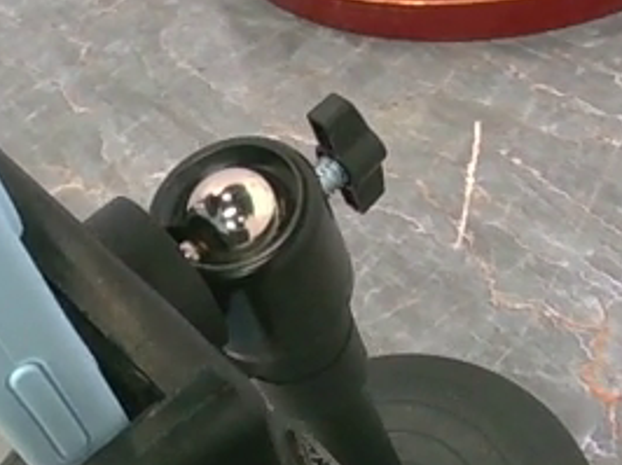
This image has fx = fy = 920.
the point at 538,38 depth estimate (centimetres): 43.1
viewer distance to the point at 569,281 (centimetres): 34.1
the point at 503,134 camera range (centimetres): 39.4
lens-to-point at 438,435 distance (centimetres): 28.3
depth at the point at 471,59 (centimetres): 42.8
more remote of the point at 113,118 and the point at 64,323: point at 113,118
